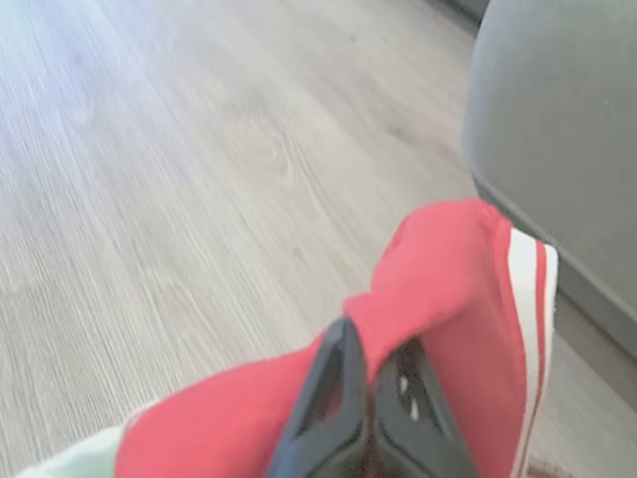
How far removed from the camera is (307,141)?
0.83 m

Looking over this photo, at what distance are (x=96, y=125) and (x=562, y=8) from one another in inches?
25.04

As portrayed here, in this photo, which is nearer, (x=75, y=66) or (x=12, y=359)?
(x=12, y=359)

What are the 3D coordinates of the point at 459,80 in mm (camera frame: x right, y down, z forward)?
(200, -228, 911)

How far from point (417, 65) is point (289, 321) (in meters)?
0.48

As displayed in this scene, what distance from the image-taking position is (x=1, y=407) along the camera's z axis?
59.6cm

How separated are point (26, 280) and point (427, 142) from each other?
48.8 centimetres

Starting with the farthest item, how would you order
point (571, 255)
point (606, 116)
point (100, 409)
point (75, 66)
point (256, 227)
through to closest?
point (75, 66), point (256, 227), point (100, 409), point (571, 255), point (606, 116)

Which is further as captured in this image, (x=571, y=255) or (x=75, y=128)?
(x=75, y=128)

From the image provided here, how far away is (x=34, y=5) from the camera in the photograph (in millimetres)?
1126

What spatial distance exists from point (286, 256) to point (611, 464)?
37.8 centimetres

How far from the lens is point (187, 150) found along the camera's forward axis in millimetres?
836

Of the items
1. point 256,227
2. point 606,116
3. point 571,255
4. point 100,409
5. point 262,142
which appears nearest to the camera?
point 606,116

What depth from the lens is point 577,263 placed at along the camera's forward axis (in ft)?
1.64

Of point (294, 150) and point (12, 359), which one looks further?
point (294, 150)

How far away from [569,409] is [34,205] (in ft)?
2.06

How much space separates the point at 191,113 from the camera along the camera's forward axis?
893mm

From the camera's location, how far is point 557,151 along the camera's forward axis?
0.48 m

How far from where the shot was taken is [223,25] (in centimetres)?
105.1

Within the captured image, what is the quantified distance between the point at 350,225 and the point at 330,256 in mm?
53

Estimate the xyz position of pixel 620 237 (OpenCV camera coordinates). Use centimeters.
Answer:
(22.0, -0.2, 44.9)

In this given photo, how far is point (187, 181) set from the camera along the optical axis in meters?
0.80

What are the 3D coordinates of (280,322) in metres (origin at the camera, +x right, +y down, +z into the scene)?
(-0.037, 0.082, 0.640)
